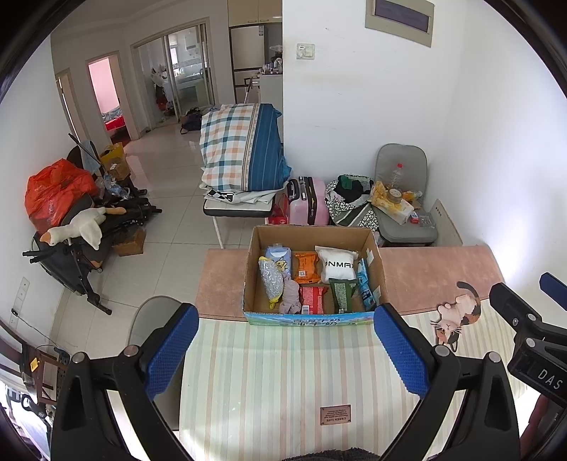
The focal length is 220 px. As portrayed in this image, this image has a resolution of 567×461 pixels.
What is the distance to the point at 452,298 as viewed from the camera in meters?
0.56

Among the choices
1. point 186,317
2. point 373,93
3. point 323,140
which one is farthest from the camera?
point 323,140

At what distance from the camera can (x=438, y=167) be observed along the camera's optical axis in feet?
3.60

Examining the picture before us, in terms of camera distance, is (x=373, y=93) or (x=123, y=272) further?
(x=123, y=272)

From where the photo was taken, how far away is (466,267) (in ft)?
2.09

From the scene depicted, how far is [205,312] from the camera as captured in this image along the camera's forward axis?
22.29 inches

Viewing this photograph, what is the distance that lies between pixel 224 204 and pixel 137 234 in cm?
98.0

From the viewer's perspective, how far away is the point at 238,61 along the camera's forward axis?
8.768 feet

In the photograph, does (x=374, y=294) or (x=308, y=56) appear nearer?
(x=374, y=294)

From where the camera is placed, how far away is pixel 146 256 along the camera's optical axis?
1.57m

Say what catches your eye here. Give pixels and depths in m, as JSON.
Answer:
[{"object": "grey chair", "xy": [402, 233], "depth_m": 1.142}, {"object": "orange pack", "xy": [307, 267], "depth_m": 0.614}, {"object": "red pack", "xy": [313, 300], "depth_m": 0.551}, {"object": "pale purple cloth", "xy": [291, 298], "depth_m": 0.550}, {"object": "white pouch", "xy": [337, 268], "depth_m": 0.581}, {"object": "pink suitcase", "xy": [308, 206], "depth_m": 1.200}]

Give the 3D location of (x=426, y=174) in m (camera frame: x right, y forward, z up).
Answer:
(0.958, 1.202, 0.452)

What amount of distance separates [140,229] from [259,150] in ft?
4.32

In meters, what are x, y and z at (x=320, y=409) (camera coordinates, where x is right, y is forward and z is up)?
(0.086, 0.403, -0.403)

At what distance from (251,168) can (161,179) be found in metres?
1.76

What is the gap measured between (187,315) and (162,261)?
1.73 meters

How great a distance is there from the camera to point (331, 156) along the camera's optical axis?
1264 mm

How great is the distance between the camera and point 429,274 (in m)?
0.63
